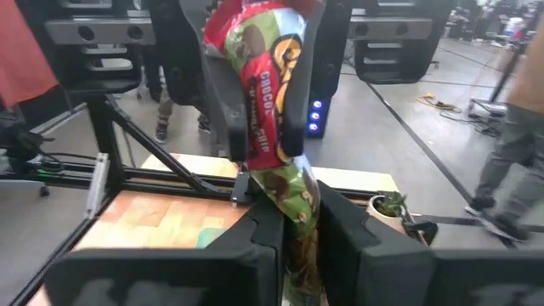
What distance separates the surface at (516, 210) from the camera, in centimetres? Approximately 189 centimetres
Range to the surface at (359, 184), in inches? Approximately 31 inches
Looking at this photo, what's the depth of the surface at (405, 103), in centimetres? Approximately 406 centimetres
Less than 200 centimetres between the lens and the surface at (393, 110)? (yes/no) No
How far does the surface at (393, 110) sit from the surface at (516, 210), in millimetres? Approximately 2123 millimetres
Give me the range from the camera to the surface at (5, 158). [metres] Approximately 0.69 metres
